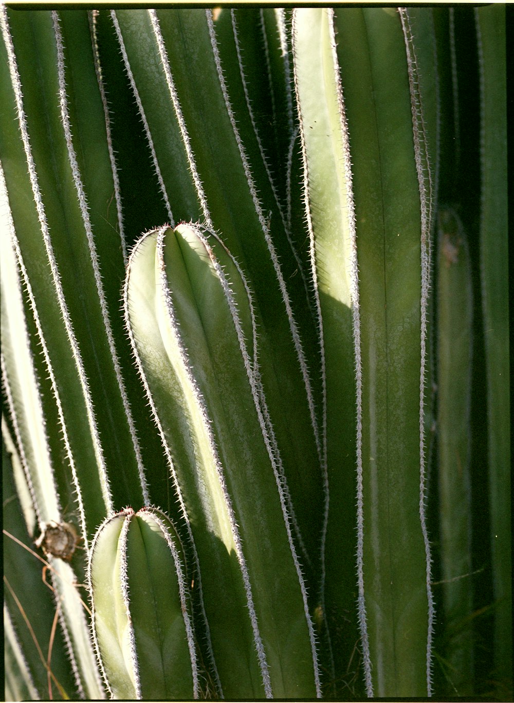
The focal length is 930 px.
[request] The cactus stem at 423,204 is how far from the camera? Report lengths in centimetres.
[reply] 89.1 cm
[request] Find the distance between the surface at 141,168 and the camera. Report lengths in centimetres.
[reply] 94.5 cm
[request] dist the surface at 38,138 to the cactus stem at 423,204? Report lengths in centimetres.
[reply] 38.2 cm
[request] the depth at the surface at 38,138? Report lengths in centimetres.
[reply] 91.2 cm
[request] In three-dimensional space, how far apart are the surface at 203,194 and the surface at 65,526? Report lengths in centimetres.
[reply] 36.8 cm
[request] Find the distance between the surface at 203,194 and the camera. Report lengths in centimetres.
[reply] 91.7 cm
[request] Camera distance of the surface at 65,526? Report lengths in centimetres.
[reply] 95.5 cm
